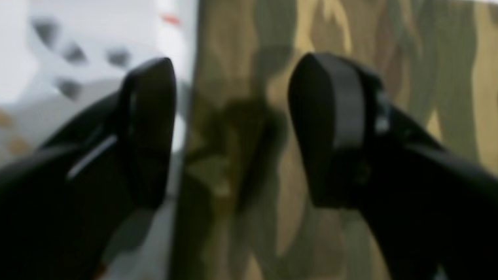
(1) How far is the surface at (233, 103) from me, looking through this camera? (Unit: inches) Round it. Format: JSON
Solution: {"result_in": 5}
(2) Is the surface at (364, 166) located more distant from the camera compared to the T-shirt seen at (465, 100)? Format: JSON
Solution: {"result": false}
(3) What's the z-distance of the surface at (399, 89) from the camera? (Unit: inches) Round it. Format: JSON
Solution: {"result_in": 6}
